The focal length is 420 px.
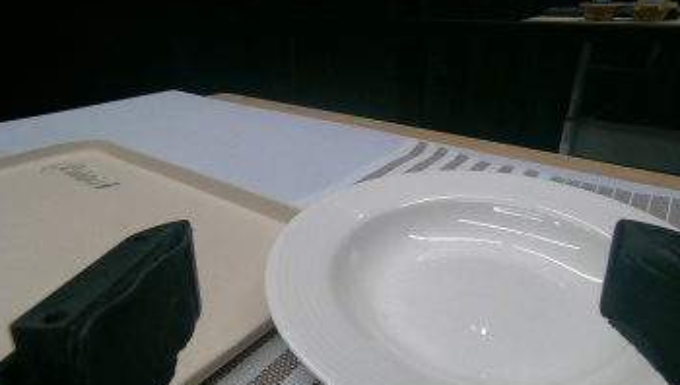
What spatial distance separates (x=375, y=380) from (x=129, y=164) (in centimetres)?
37.0

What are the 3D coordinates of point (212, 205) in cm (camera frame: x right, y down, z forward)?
(-9.8, 1.0, 33.3)

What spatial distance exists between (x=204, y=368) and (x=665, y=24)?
121.3cm

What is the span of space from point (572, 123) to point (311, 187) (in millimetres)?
1517

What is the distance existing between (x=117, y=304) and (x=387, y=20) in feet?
4.689

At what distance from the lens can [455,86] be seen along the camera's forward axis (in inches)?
66.00

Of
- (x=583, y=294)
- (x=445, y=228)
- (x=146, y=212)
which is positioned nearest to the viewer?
(x=583, y=294)

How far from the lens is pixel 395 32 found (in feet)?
4.469

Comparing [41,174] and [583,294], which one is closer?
[583,294]

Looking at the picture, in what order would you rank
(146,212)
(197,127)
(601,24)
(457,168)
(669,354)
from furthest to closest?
1. (601,24)
2. (197,127)
3. (457,168)
4. (146,212)
5. (669,354)

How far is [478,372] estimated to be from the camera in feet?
0.551

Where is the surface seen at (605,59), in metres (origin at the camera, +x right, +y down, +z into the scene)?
(0.943, -0.474, 1.464)

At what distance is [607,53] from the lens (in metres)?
1.454

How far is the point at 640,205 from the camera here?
0.305 m

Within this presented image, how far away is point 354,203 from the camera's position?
262 mm

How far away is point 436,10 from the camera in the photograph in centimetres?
148.9

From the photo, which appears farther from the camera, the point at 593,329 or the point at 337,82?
the point at 337,82

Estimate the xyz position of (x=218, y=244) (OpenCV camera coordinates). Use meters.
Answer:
(-0.080, 0.034, 0.281)

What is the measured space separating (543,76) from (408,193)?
1.584 meters

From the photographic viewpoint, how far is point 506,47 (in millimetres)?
1602

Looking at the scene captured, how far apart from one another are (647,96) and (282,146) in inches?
58.41

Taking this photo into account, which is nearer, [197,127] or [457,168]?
[457,168]

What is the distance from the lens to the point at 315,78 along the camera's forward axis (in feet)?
5.420
